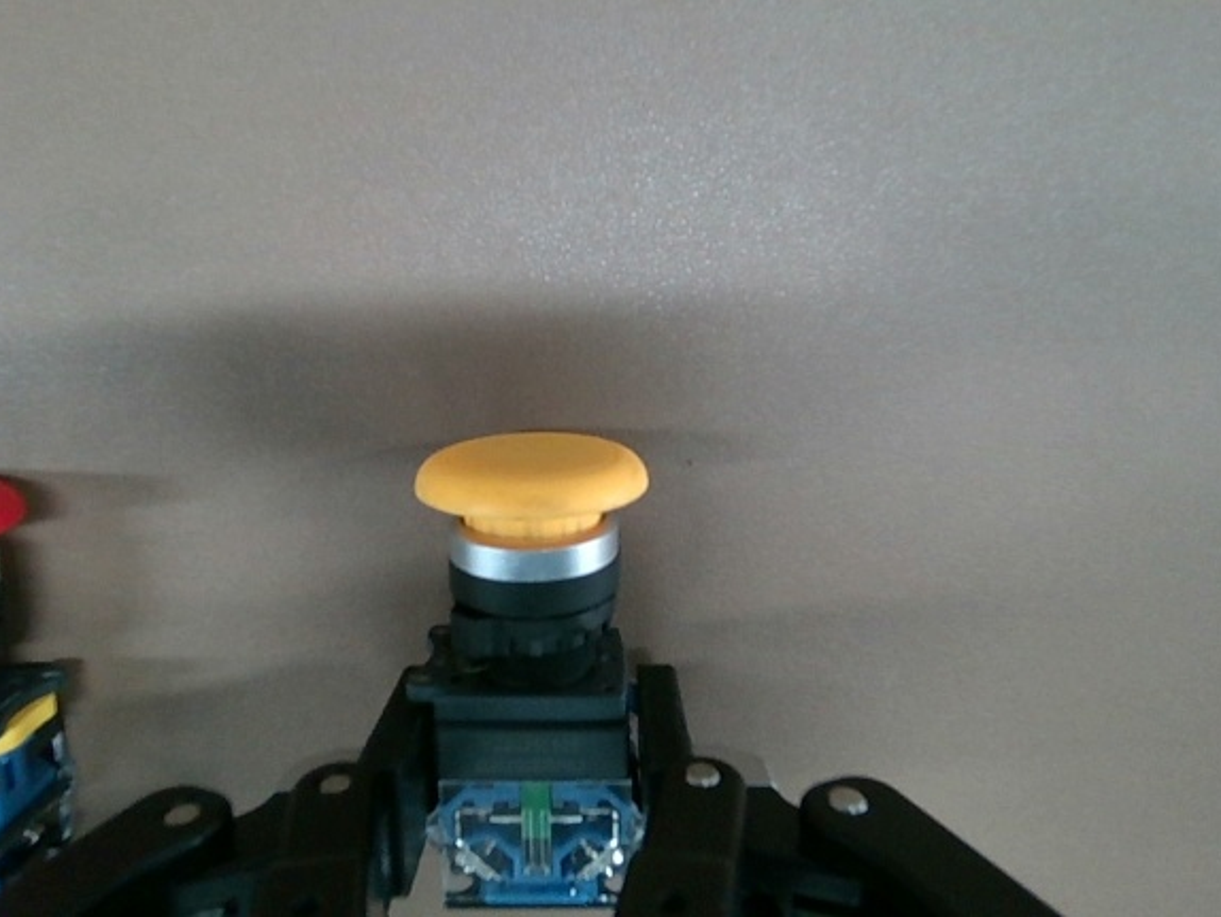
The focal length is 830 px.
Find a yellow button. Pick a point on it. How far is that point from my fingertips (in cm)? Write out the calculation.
Where the fingertips would meet: pixel (538, 709), depth ~ 16.4 cm
Yellow button: pixel (532, 486), depth ~ 13.8 cm
Ahead = object depth - fingertip depth = 13.8 - 16.4 = -2.6 cm
Right of the fingertips ~ 0.1 cm
Down from the fingertips ~ -4.7 cm
Straight-line distance = sqrt(ahead**2 + right**2 + down**2) = sqrt((-2.6)**2 + 0.1**2 + (-4.7)**2) = 5.4 cm
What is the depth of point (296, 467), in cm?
16.0
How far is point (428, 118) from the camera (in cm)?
15.1
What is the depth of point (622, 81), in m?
0.152
